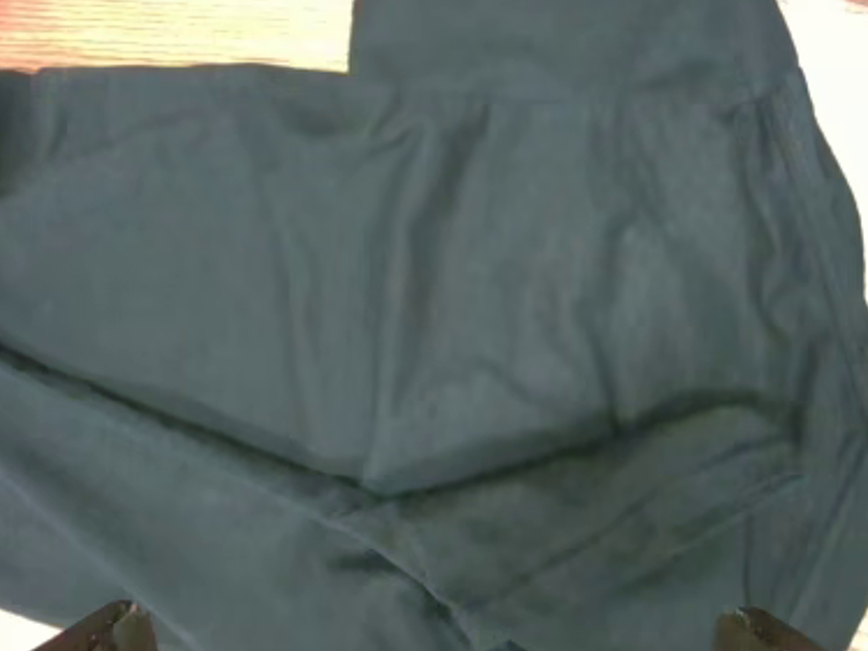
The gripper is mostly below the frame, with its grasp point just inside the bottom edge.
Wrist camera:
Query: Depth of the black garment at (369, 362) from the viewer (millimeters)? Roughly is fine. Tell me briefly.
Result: I'd estimate 355 millimetres.
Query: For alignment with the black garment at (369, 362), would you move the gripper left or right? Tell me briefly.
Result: Going by the photo, left.
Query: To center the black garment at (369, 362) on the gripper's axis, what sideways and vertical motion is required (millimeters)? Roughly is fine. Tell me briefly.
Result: Shift 31 millimetres left and 73 millimetres down.
